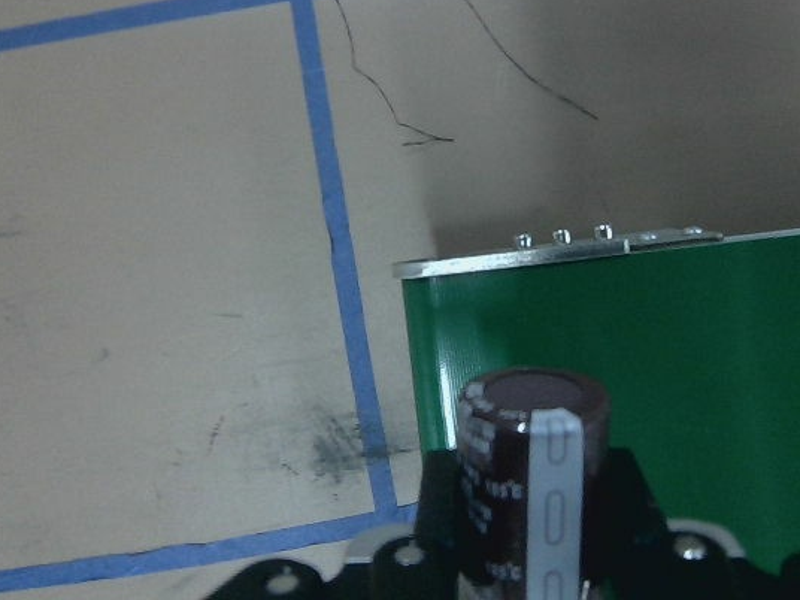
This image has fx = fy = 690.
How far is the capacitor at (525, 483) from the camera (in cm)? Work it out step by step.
True span ~ 2.7 cm
Endpoints: (460, 483), (594, 483)
Apparent span = 594 - 460 = 134 px
Distance = focal length * true span / apparent span = 690 * 2.7 / 134 = 13.9 cm
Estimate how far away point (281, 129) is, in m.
0.309
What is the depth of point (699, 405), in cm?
24.2
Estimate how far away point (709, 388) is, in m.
0.242
